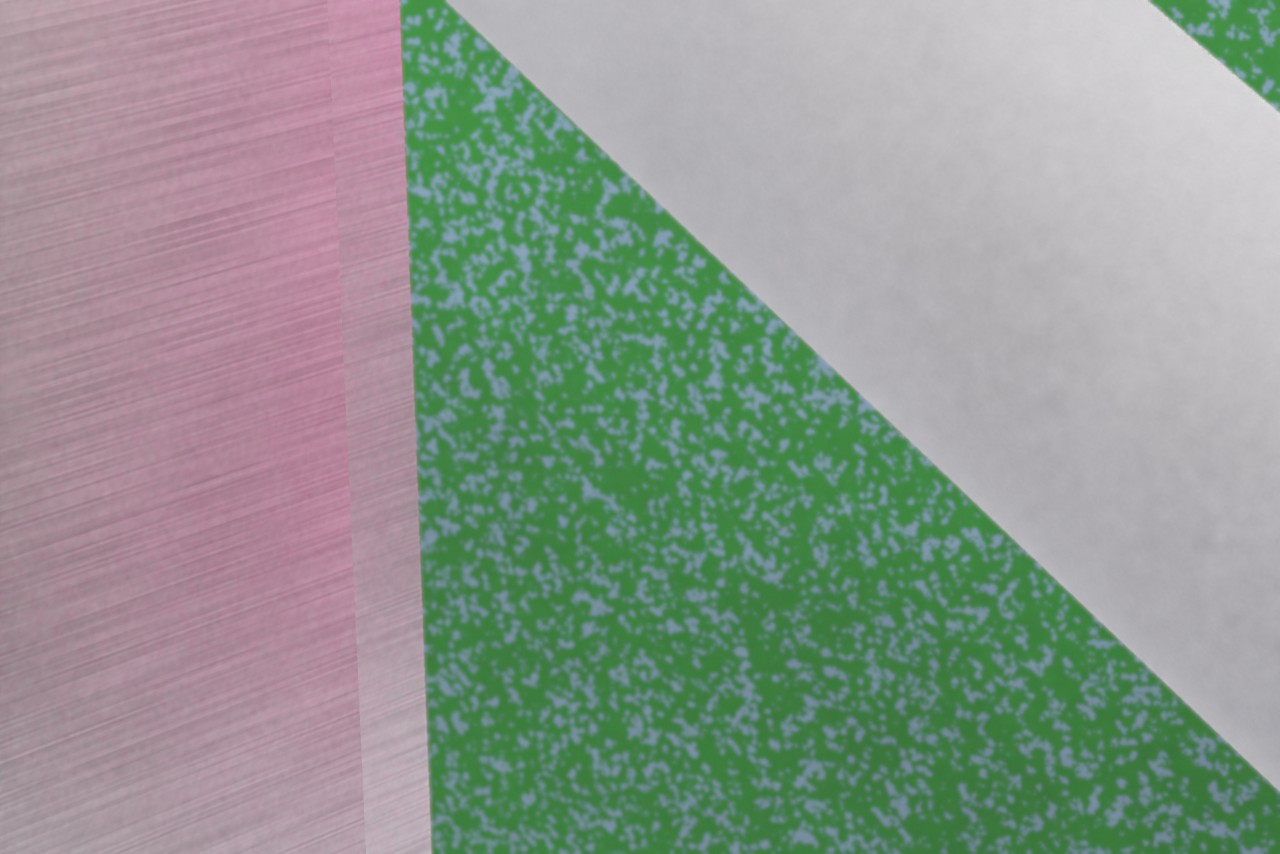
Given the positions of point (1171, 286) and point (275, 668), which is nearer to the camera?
point (275, 668)

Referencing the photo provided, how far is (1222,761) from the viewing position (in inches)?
31.03

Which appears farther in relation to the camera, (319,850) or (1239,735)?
(1239,735)

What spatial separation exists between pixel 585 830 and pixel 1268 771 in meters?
0.469

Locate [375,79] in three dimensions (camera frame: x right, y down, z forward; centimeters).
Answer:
(-2.7, -3.6, 35.8)

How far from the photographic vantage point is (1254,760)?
0.435 m

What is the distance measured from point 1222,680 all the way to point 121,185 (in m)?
0.165

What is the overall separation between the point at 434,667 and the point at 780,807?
0.334ft

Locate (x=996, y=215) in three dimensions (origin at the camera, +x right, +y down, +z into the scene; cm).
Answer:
(4.4, -2.6, 43.1)

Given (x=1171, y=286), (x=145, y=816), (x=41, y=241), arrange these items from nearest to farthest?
(x=41, y=241) < (x=145, y=816) < (x=1171, y=286)

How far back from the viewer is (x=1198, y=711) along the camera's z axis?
0.440 meters

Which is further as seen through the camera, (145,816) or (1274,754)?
(1274,754)

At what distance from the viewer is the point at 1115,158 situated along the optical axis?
1.410ft

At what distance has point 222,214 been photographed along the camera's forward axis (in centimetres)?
33.4

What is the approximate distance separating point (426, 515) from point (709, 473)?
0.086 meters

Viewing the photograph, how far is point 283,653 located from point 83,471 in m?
0.034

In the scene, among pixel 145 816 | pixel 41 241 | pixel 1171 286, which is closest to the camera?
pixel 41 241

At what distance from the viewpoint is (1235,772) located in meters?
0.787

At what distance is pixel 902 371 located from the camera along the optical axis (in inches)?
17.53

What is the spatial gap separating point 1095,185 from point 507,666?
18.69 inches

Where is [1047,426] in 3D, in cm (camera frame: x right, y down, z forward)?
(5.0, 0.0, 42.9)

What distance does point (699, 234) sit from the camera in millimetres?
472

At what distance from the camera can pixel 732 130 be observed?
45.0 centimetres
